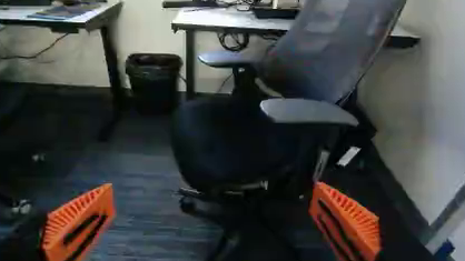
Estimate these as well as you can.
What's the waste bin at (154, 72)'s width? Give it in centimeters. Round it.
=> 32cm
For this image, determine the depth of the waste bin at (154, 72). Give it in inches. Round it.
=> 71in
